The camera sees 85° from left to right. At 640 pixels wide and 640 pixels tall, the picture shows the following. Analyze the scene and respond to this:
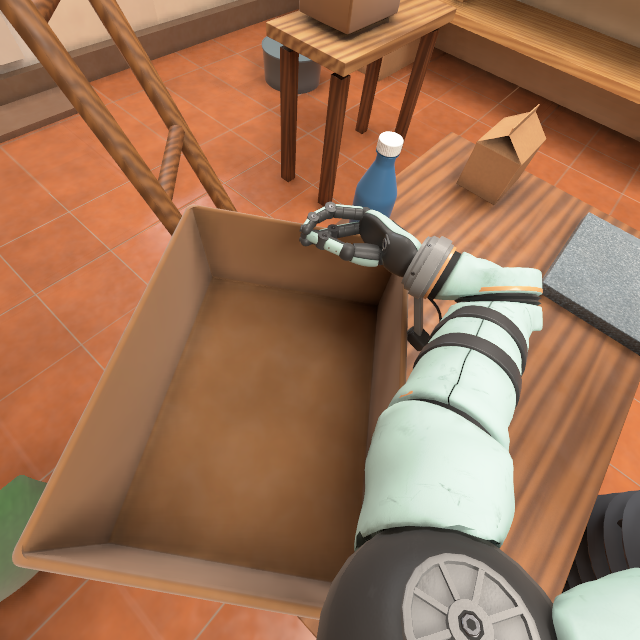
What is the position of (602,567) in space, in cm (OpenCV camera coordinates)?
(39.4, 34.5, 48.4)

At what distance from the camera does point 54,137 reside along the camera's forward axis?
171.7 centimetres

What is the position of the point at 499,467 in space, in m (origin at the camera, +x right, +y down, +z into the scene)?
(0.080, 0.066, 0.155)

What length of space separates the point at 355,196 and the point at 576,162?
7.105 feet

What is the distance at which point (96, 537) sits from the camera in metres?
0.366

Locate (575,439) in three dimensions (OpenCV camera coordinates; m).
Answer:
(0.376, 0.176, 0.511)

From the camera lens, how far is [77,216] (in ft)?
4.849

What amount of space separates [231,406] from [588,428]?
0.529m

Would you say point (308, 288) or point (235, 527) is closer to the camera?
point (235, 527)

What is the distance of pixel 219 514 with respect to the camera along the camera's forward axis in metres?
0.417

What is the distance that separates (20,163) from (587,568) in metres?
2.355

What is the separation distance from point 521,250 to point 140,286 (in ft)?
4.149

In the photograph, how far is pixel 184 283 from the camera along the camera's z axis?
1.564 ft

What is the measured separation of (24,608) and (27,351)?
727 mm

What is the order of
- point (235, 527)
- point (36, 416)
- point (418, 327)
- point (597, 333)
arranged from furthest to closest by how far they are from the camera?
point (36, 416) > point (597, 333) > point (235, 527) > point (418, 327)

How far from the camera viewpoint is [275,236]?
18.94 inches

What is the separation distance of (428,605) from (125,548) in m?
0.400

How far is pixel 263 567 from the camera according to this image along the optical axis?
0.394 m

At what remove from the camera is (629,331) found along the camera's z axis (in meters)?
0.588

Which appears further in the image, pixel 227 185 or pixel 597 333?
pixel 227 185

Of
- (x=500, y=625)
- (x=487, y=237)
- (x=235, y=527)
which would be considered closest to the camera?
(x=500, y=625)

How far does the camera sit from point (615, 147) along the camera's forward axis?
6.981 feet

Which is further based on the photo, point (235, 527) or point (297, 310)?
point (297, 310)
